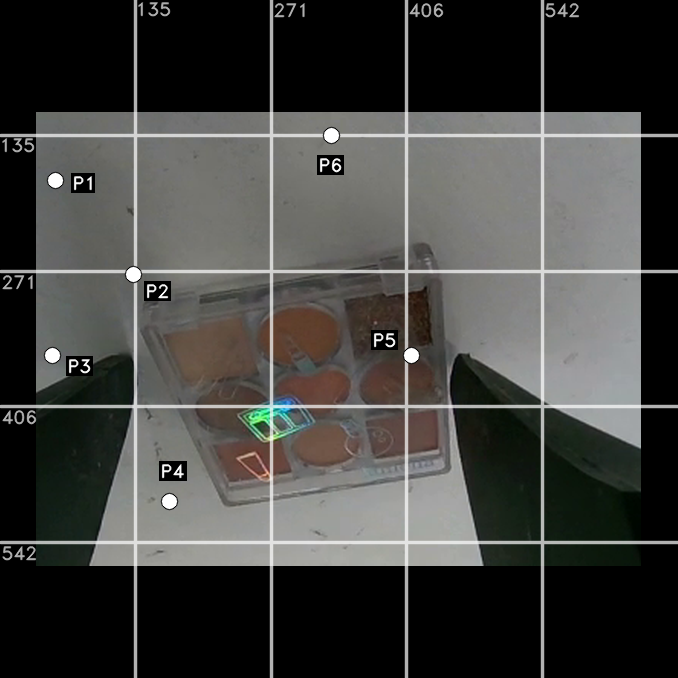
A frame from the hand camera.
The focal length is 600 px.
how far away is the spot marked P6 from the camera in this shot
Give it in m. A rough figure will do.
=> about 0.11 m
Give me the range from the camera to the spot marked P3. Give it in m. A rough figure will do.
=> about 0.14 m
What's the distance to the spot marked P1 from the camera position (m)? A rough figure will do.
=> about 0.11 m
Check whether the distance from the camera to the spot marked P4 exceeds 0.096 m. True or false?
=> true
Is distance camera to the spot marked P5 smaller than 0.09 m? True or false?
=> false
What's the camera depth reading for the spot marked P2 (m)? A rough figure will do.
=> about 0.13 m
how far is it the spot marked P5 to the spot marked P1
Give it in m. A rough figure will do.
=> about 0.09 m
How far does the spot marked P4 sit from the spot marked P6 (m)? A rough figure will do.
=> about 0.13 m
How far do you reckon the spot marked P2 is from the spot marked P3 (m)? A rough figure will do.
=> about 0.03 m
